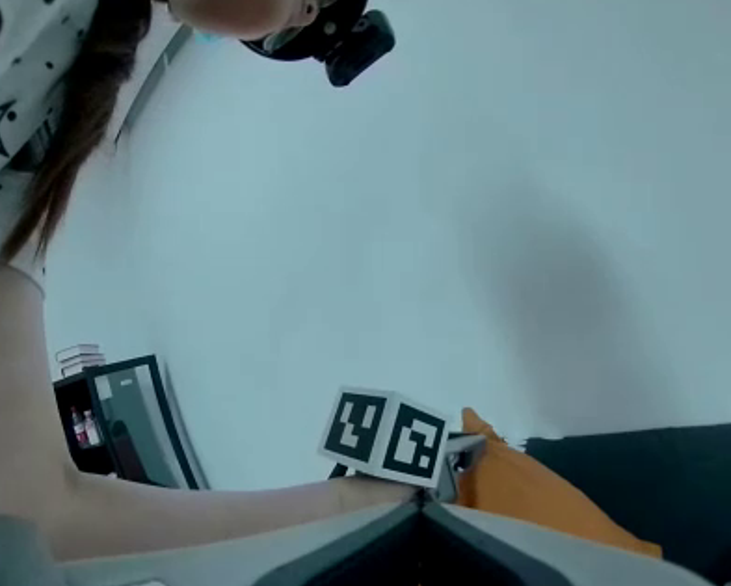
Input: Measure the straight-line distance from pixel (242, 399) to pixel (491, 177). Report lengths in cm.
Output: 99.6
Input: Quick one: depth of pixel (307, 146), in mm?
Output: 734
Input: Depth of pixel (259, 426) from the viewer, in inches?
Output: 35.6
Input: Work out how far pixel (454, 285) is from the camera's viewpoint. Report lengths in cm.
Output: 52.2
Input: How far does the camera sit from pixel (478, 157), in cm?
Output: 49.5
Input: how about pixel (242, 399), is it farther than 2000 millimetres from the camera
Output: no
